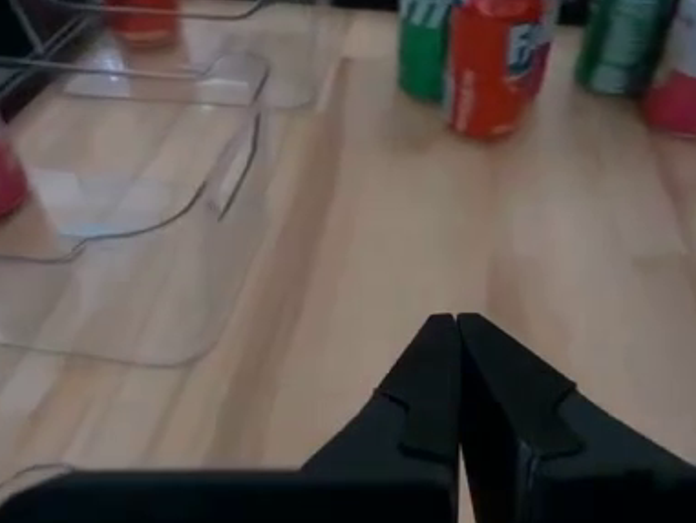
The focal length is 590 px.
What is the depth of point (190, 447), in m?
0.284
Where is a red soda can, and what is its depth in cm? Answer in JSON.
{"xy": [495, 17], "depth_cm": 40.9}
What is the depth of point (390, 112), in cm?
50.9
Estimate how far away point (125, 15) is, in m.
0.543
